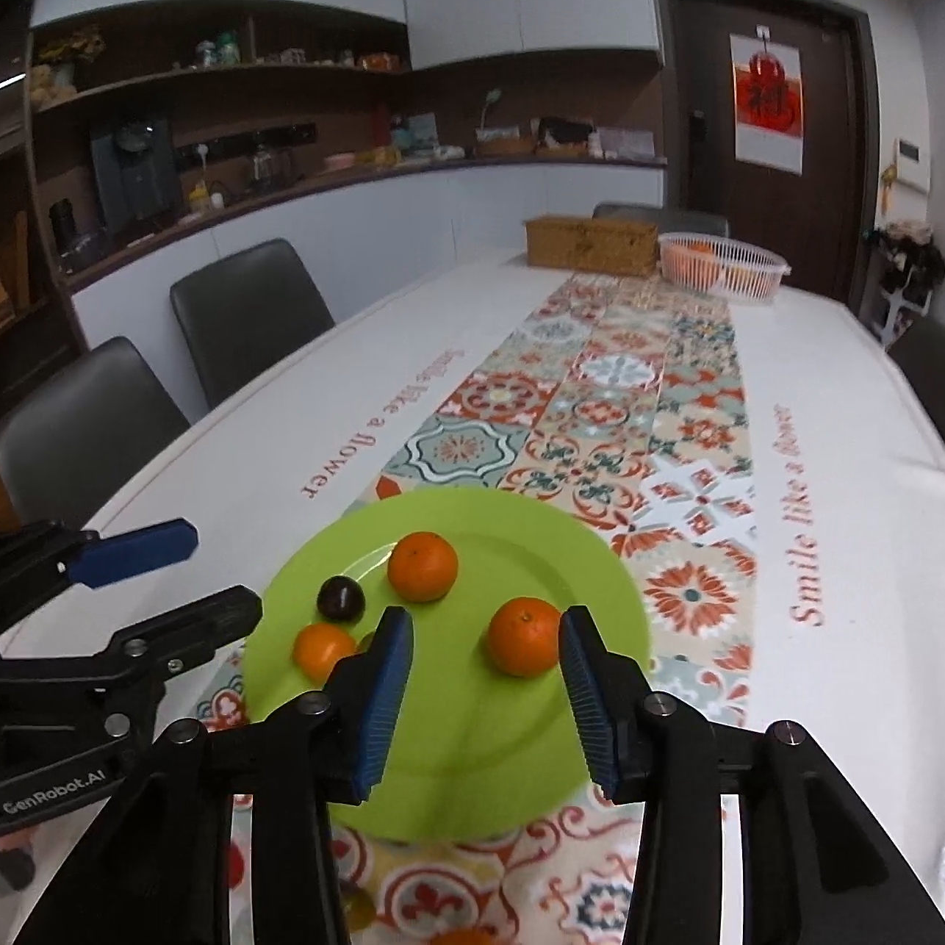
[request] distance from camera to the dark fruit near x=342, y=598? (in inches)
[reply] 9.4
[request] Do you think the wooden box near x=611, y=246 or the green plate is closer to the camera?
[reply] green plate
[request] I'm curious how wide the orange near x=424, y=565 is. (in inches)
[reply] 1.6
